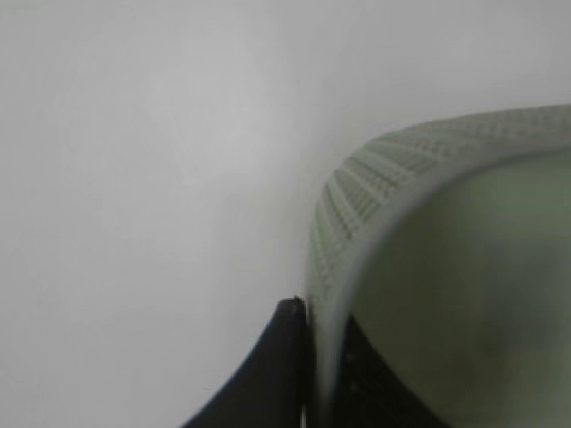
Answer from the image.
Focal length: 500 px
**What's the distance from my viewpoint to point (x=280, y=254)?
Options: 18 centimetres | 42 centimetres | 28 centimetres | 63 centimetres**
28 centimetres

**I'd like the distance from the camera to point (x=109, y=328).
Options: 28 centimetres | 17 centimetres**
28 centimetres

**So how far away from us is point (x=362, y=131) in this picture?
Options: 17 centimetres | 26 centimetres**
26 centimetres

